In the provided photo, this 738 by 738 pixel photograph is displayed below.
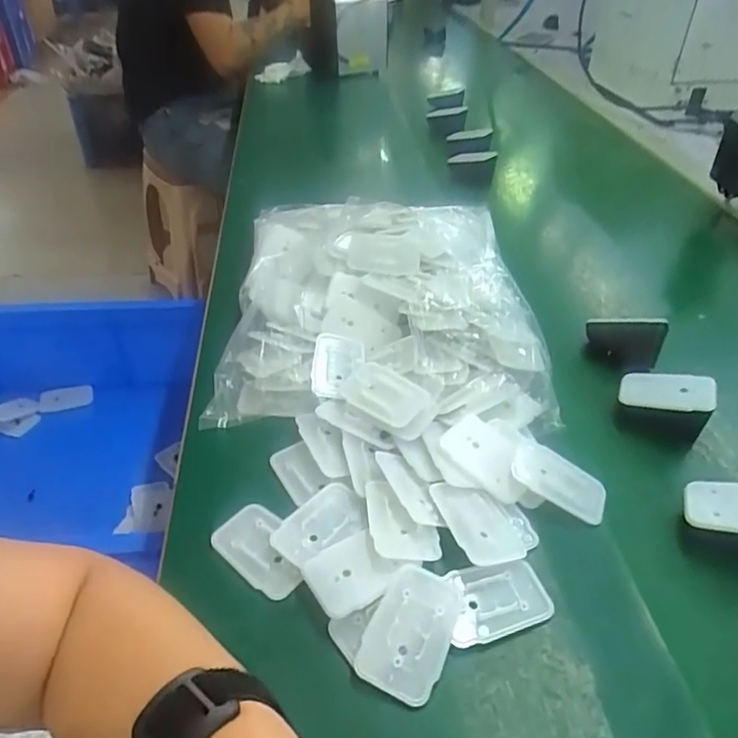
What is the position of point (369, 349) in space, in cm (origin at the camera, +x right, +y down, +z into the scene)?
(0.0, -1.7, 50.7)

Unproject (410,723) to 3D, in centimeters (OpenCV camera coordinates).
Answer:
(2.2, 18.5, 30.4)

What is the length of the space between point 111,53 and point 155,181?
1.713 ft

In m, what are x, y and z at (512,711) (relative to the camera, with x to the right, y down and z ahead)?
(0.076, 0.182, 0.309)

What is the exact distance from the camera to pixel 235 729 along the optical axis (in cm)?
21.2

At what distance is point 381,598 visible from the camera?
342mm

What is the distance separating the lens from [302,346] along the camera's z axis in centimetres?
49.9

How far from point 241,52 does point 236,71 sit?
1.35 inches

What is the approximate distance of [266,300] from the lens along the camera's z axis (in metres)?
0.530

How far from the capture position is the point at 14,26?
196.5 cm

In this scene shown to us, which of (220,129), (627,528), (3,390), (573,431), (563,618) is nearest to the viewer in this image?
(563,618)

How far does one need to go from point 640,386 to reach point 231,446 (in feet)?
1.076

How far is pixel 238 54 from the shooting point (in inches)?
42.28

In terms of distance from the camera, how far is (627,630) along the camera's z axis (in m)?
0.338

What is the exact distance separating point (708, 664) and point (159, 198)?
4.802ft

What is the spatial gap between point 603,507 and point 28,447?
0.732 meters

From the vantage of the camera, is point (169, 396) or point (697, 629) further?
point (169, 396)

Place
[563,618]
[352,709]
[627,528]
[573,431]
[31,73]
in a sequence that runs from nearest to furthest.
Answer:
[352,709] < [563,618] < [627,528] < [573,431] < [31,73]

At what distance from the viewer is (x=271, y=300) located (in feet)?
1.749

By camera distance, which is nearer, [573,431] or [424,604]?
[424,604]

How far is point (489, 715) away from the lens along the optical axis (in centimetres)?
30.7

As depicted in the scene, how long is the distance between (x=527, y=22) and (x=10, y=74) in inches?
70.41

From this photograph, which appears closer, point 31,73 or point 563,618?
point 563,618
